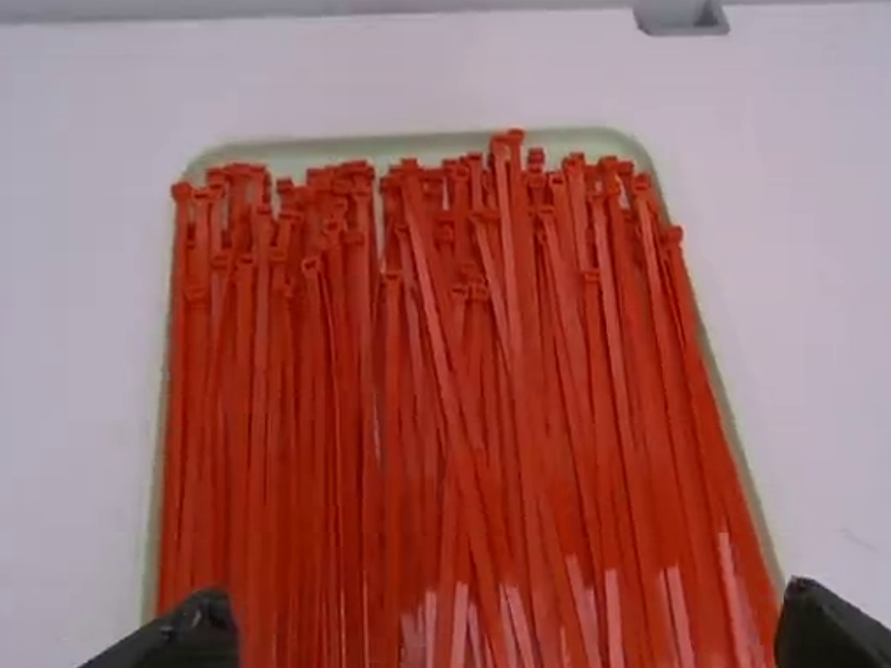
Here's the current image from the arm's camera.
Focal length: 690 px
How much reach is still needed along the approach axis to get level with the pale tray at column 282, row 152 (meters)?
Approximately 0.328 meters.
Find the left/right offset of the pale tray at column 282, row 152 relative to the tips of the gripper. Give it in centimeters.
Around 12.6 centimeters left.
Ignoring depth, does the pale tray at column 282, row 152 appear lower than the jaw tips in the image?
No.
